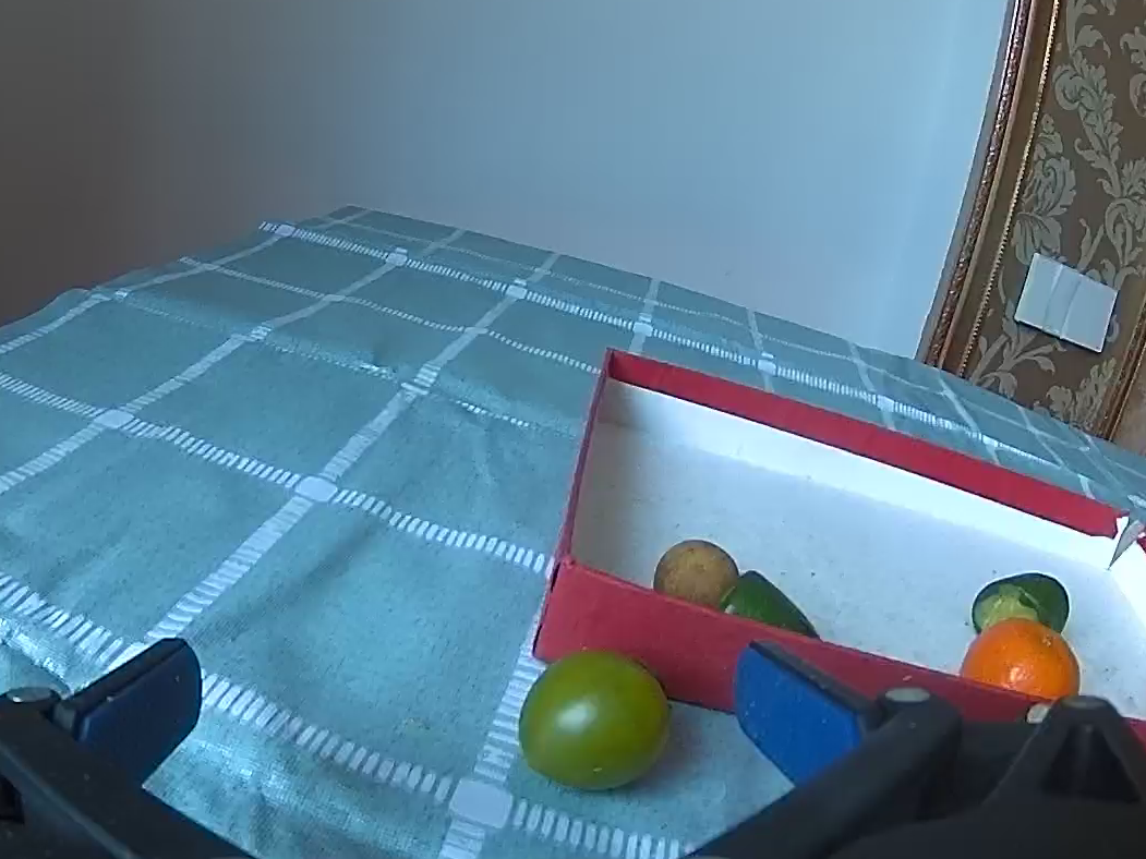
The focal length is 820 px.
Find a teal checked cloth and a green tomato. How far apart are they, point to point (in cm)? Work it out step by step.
Teal checked cloth: at (167, 468), depth ≈ 27.1 cm
Green tomato: at (594, 735), depth ≈ 17.0 cm
Gap in the image plane ≈ 14.5 cm
Depth gap = 27.1 - 17.0 = 10.1 cm
Straight-line distance = sqrt(gap in the image plane^2 + depth gap^2) = sqrt(14.5^2 + 10.1^2) = 17.7 cm
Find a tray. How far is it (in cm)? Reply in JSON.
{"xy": [647, 620], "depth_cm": 20.2}
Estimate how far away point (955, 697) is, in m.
0.184
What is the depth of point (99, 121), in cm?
81.5
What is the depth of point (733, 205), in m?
0.854
